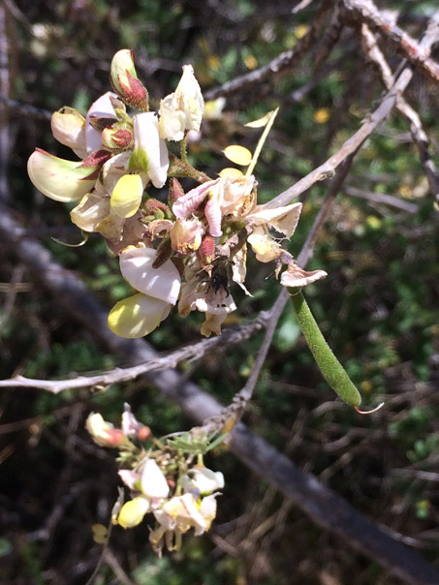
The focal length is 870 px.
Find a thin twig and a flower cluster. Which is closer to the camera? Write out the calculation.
Thin twig: at (382, 199), depth ≈ 40.3 cm
Flower cluster: at (156, 227), depth ≈ 17.6 cm
Comparison: 17.6 < 40.3
Answer: flower cluster
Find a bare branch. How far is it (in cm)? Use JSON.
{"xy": [348, 144], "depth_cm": 20.4}
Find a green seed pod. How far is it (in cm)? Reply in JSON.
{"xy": [324, 352], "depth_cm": 18.5}
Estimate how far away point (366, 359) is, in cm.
41.4
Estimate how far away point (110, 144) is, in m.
0.181
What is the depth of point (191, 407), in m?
0.346
